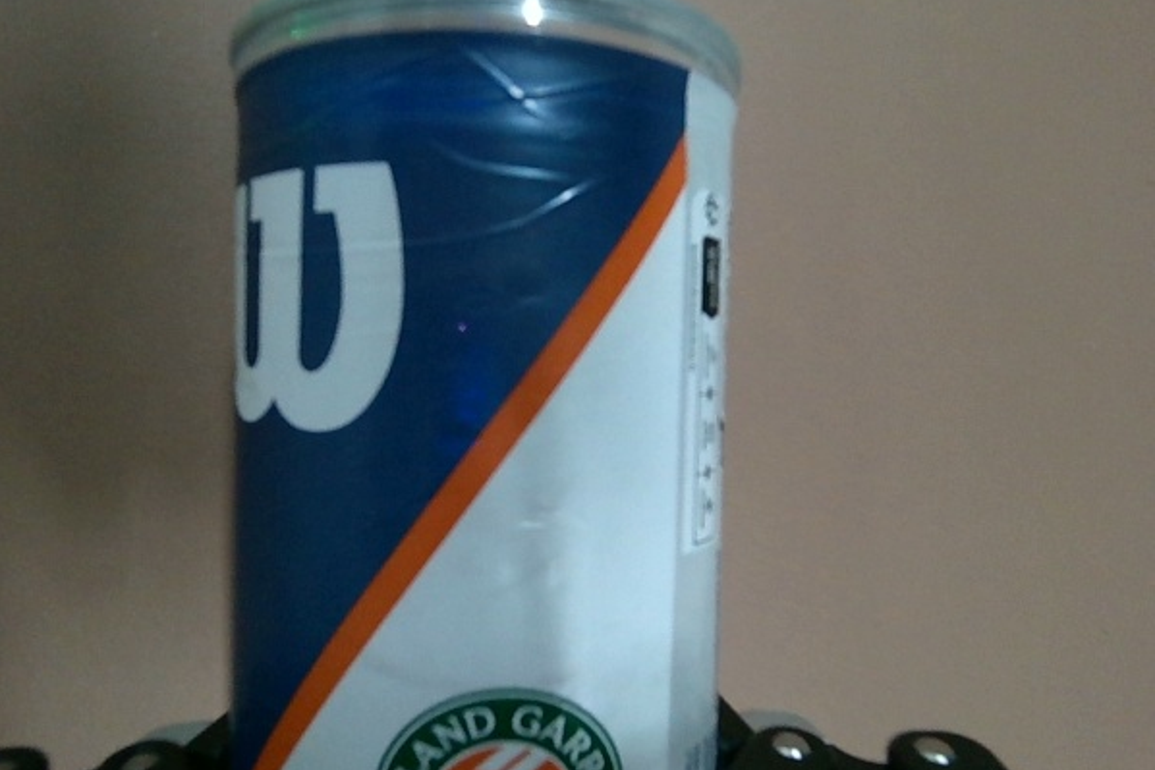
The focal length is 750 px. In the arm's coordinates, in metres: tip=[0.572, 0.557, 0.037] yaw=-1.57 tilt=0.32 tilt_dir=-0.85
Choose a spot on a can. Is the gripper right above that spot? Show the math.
Can: at (483, 180)
Spot straight below the gripper: (454, 606)
Gap right in the picture ≈ -0.017 m, after correcting for the viewing angle (in raw pixels, the point is right of the landing spot)
Gap up in the picture ≈ 0.076 m
Picture right, in the arm's axes = (cos(yaw), sin(yaw)) = (cos(-1.57), sin(-1.57)) = (0.001, -1.000)
Picture up, in the arm's axes = (-sin(yaw), cos(yaw)) = (1.000, 0.001)
Move = gap right × picture right + gap up × picture up = -0.017 × (0.001, -1.000) + 0.076 × (1.000, 0.001) = (0.076, 0.017) m
Goal = tip + move = (0.572, 0.557) + (0.076, 0.017) = (0.648, 0.574) m
Length of the move = √(0.076² + 0.017²) = 0.078 m
Lined up (within 0.02 m)? 0.078 ≥ 0.02, so no
